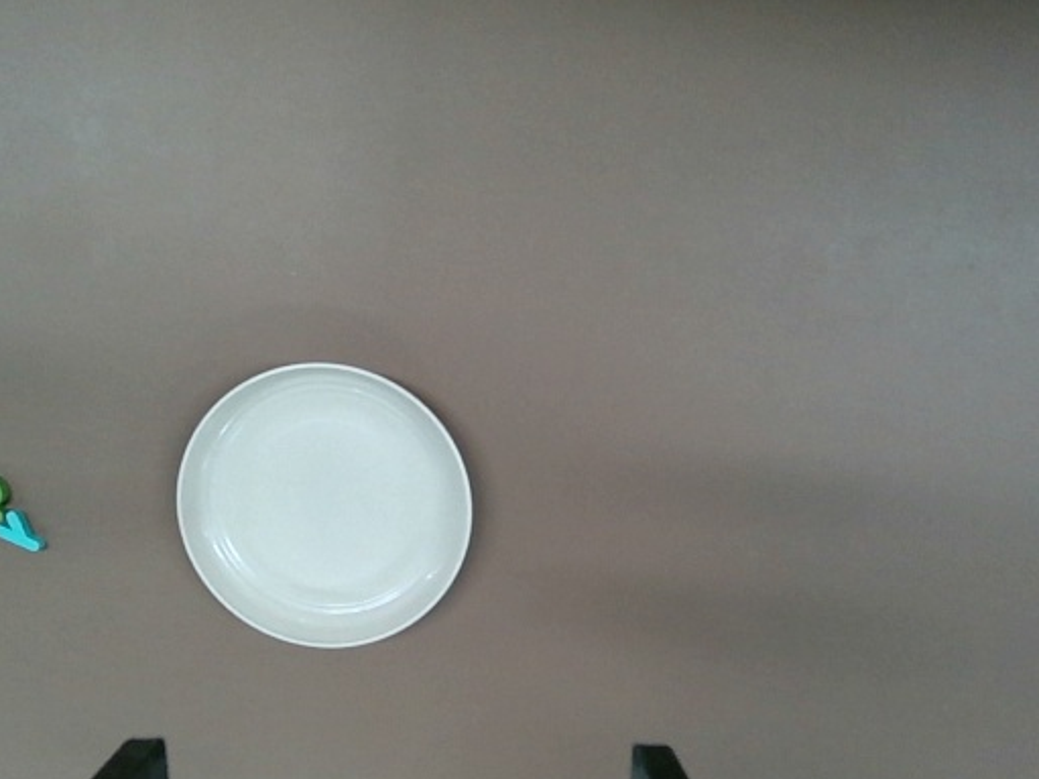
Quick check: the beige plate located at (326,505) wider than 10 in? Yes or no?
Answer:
no
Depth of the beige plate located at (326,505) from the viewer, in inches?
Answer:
Depth: 21.5 in.
